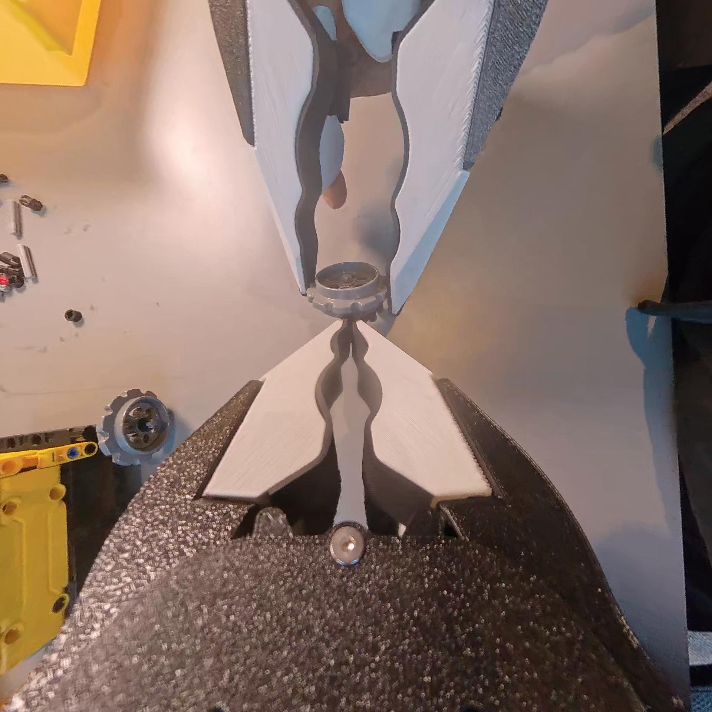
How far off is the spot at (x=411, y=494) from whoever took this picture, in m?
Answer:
0.067
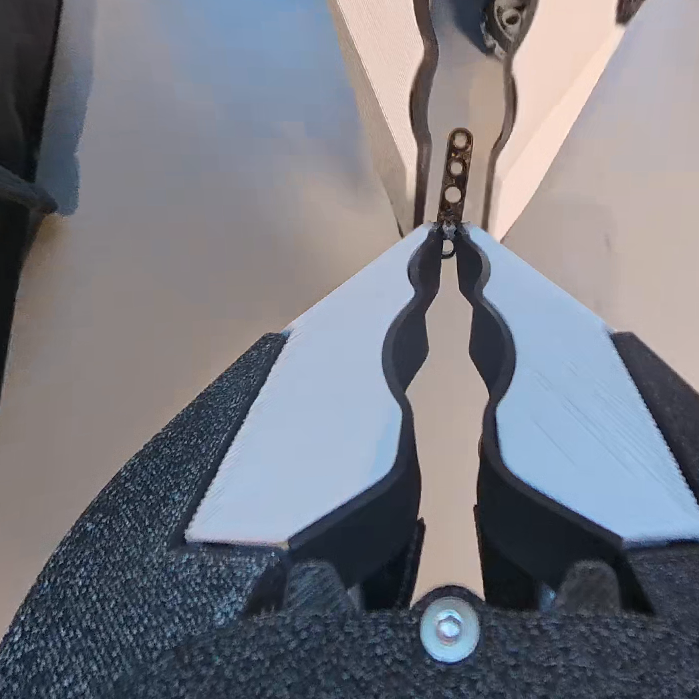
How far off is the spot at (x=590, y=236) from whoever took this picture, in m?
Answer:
0.187
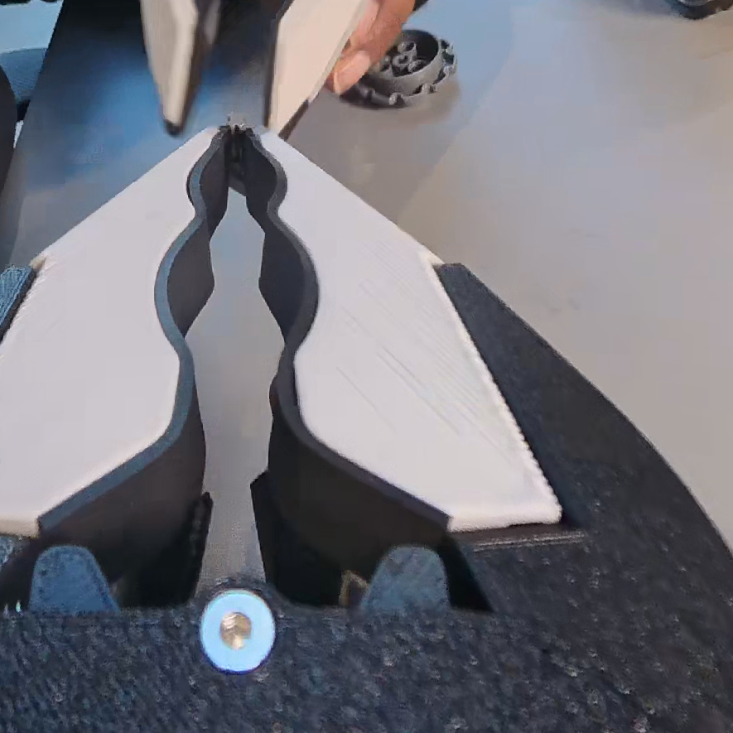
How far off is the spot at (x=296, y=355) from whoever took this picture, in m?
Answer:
0.086
